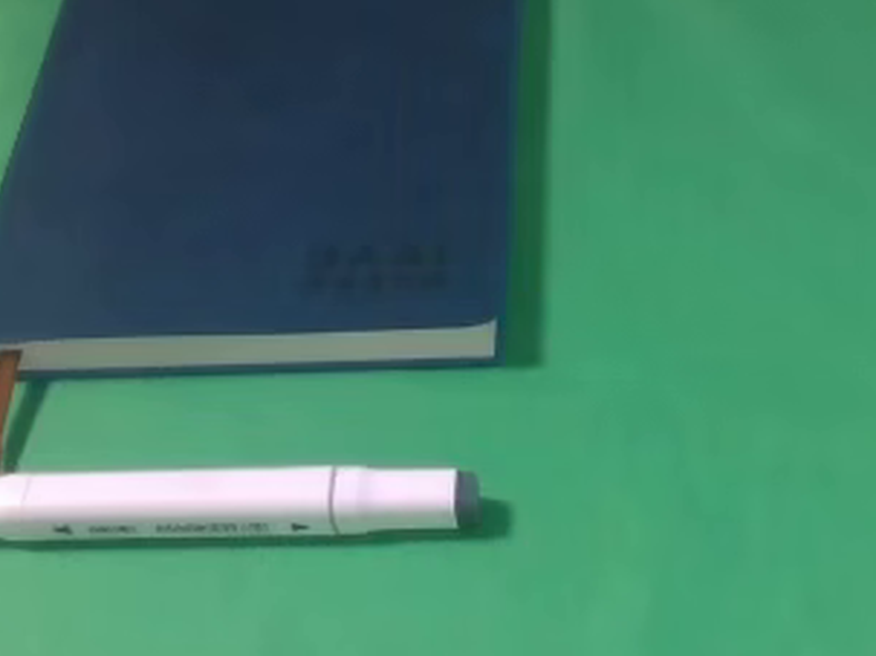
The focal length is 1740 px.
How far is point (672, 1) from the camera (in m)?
0.605
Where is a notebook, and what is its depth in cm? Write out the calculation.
Location: (258, 174)
Edge pixels: (17, 138), (512, 123)
Size in pixels = sqrt((512 - 17)^2 + (138 - 123)^2) = 495 px
True size ≈ 15.7 cm
Depth = focal length * true size / size in pixels = 1740 * 15.7 / 495 = 55.2 cm
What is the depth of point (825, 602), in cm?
43.1
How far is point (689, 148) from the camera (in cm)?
55.1
